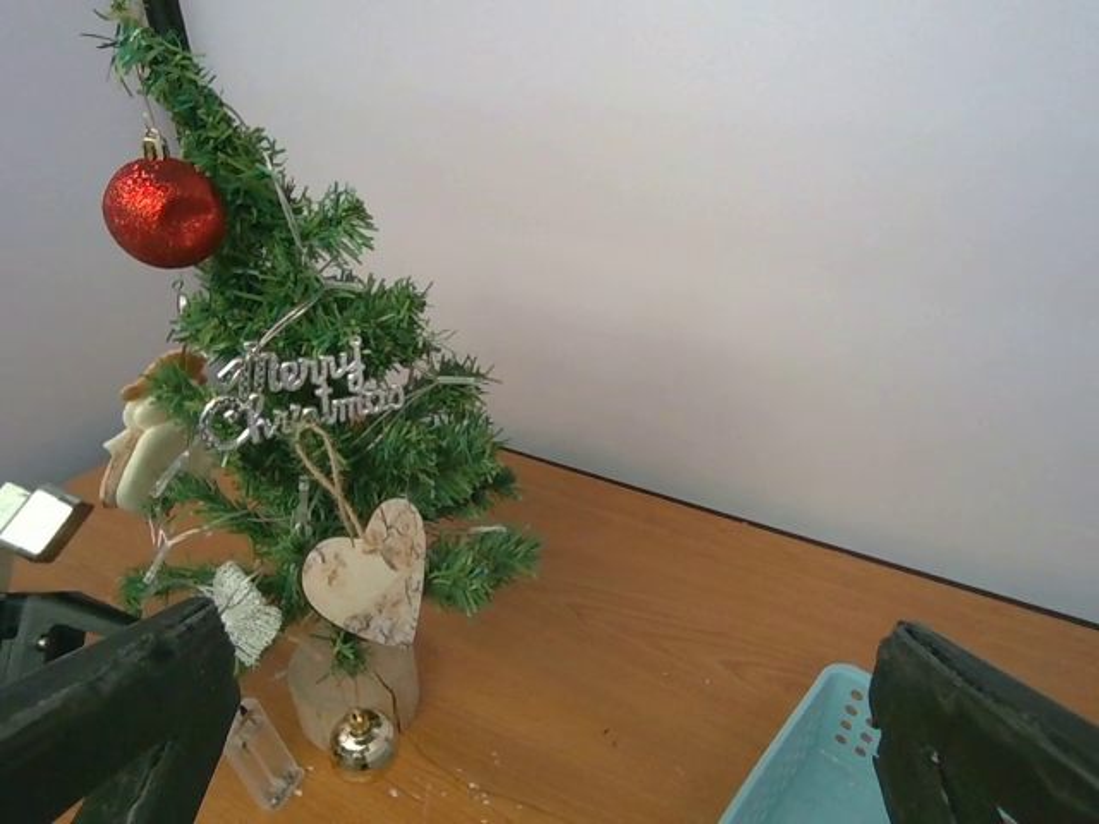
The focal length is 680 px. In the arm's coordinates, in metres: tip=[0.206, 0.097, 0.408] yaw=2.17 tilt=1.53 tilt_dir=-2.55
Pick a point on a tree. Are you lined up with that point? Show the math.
Tree: at (430, 454)
Spot straight below the gripper: below the image
Gap right in the image ≈ -0.067 m
Gap up in the image ≈ 0.243 m
Image right, in the arm's axes = (cos(yaw), sin(yaw)) = (cos(2.17), sin(2.17)) = (-0.564, 0.826)
Image up, in the arm's axes = (-sin(yaw), cos(yaw)) = (-0.826, -0.564)
Move = gap right × image right + gap up × image up = -0.067 × (-0.564, 0.826) + 0.243 × (-0.826, -0.564) = (-0.163, -0.192) m
Goal = tip + move = (0.206, 0.097) + (-0.163, -0.192) = (0.043, -0.095) m
Length of the move = √((-0.163)² + (-0.192)²) = 0.252 m
Lined up (within 0.02 m)? 0.252 ≥ 0.02, so no
